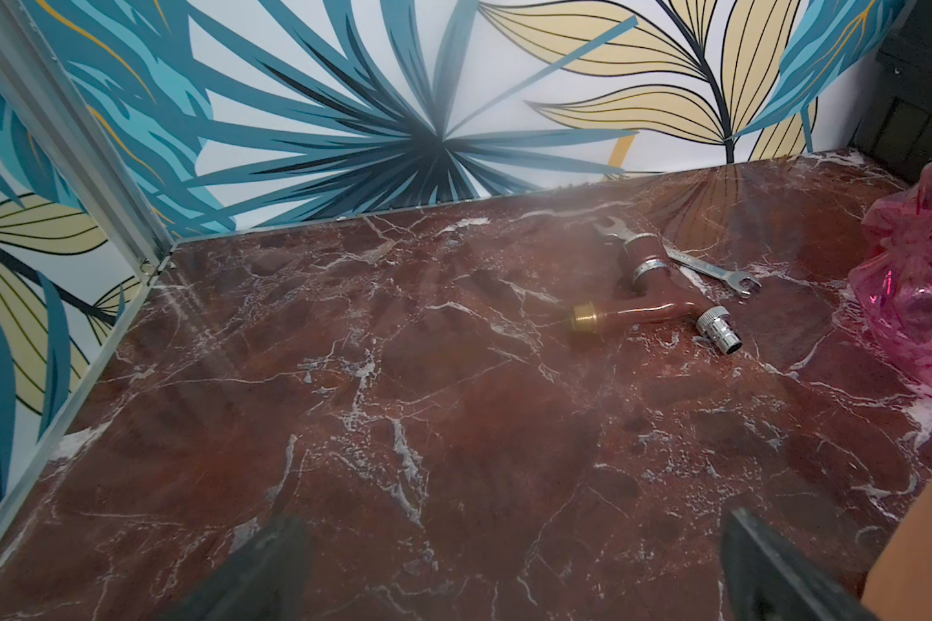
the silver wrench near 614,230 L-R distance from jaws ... 3.8 inches to the right
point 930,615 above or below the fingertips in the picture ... below
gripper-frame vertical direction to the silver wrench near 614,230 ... down
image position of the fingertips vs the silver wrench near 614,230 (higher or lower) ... lower
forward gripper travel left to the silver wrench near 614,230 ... 12.9 inches
